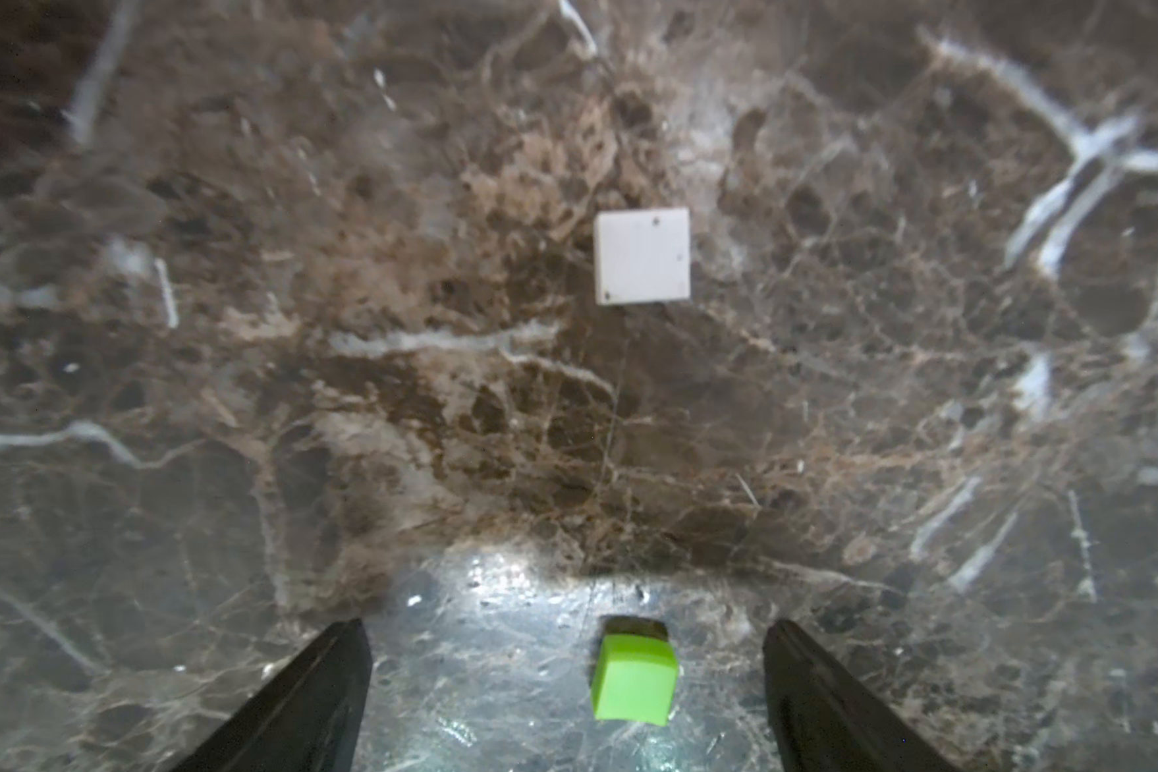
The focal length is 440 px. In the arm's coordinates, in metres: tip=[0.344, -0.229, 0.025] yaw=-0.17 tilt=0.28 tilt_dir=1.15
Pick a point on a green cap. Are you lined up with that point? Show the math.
Green cap: at (634, 679)
Where the gripper would land: (557, 603)
Offset right in the image ≈ 0.018 m
Offset up in the image ≈ -0.015 m
Image right, in the arm's axes = (cos(yaw), sin(yaw)) = (cos(-0.17), sin(-0.17)) = (0.986, -0.169)
Image up, in the arm's axes = (-sin(yaw), cos(yaw)) = (0.169, 0.986)
Move = offset right × image right + offset up × image up = 0.018 × (0.986, -0.169) + (-0.015) × (0.169, 0.986) = (0.015, -0.018) m
Target = tip + move = (0.344, -0.229) + (0.015, -0.018) = (0.359, -0.247) m
Length of the move = √(0.015² + (-0.018)²) = 0.023 m
Lined up (within 0.02 m)? 0.023 ≥ 0.02, so no
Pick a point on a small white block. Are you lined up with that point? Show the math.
Small white block: at (639, 240)
Where the gripper would land: (557, 603)
Offset right in the image ≈ 0.016 m
Offset up in the image ≈ 0.079 m
Image right, in the arm's axes = (cos(yaw), sin(yaw)) = (cos(-0.17), sin(-0.17)) = (0.986, -0.169)
Image up, in the arm's axes = (-sin(yaw), cos(yaw)) = (0.169, 0.986)
Move = offset right × image right + offset up × image up = 0.016 × (0.986, -0.169) + 0.079 × (0.169, 0.986) = (0.029, 0.075) m
Target = tip + move = (0.344, -0.229) + (0.029, 0.075) = (0.373, -0.154) m
Length of the move = √(0.029² + 0.075²) = 0.080 m
Lined up (within 0.02 m)? 0.080 ≥ 0.02, so no
